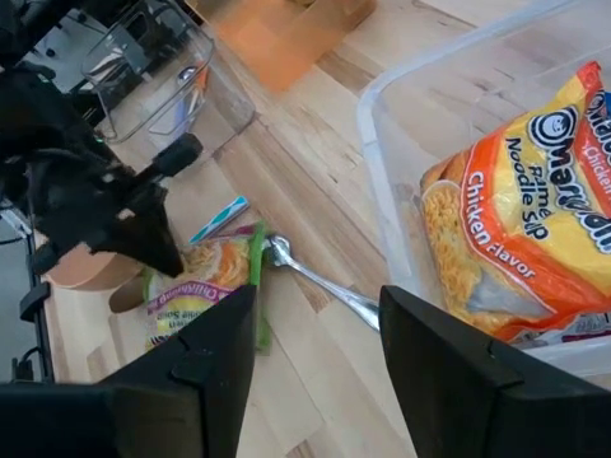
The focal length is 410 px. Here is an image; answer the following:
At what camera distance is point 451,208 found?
24.2 centimetres

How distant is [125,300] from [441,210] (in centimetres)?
37.1

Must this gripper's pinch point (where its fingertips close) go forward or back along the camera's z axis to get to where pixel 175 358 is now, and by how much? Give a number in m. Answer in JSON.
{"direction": "back", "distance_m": 0.045}

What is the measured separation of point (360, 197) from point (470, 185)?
0.179 m

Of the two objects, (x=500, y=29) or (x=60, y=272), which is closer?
(x=500, y=29)

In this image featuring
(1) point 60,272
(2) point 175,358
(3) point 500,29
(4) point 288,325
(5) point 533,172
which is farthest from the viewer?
(1) point 60,272

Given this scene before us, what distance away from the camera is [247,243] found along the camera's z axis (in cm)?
40.9

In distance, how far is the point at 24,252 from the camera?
65.3 cm

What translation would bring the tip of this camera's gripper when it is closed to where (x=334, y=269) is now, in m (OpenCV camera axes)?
(0.022, 0.018, 0.278)

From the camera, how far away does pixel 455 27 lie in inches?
17.70

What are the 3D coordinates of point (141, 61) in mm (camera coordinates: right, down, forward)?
(-276, -283, 682)

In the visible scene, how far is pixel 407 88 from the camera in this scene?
0.261 m

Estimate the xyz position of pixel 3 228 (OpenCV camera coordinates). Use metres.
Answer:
(-0.558, -0.001, 0.726)

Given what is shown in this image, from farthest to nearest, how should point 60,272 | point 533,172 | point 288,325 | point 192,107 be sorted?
point 192,107, point 60,272, point 288,325, point 533,172

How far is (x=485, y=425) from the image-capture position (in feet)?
0.204

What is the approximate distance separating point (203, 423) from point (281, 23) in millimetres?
622

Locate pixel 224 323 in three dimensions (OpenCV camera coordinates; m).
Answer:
(-0.016, 0.018, 0.079)

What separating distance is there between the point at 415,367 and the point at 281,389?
0.981 ft

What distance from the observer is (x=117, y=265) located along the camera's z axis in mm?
424

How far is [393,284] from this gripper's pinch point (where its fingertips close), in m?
0.107

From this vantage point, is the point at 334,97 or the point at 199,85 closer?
the point at 334,97

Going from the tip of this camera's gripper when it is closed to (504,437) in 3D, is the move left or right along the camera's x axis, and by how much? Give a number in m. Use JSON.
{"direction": "right", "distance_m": 0.023}

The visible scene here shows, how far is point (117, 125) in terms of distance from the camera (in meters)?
0.673

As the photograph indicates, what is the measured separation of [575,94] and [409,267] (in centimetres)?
12.2

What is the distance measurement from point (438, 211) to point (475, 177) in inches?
1.20

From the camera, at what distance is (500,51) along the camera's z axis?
1.358 ft

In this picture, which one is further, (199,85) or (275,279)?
(199,85)
